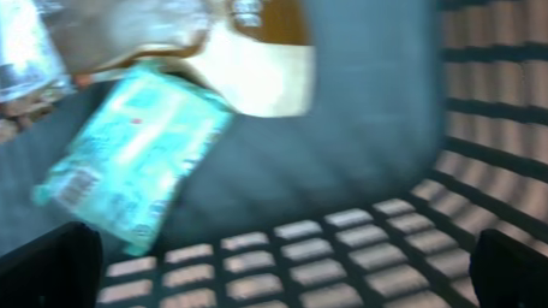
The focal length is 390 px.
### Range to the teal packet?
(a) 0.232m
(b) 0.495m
a

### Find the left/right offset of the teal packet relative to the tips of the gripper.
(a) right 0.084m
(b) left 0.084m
b

